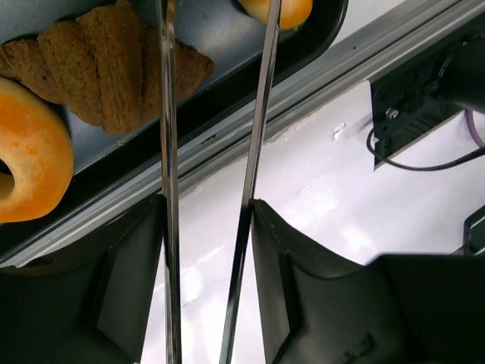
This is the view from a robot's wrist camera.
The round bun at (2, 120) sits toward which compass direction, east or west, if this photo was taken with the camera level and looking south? east
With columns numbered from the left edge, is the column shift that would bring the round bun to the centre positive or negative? positive
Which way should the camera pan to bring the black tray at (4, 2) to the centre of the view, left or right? left
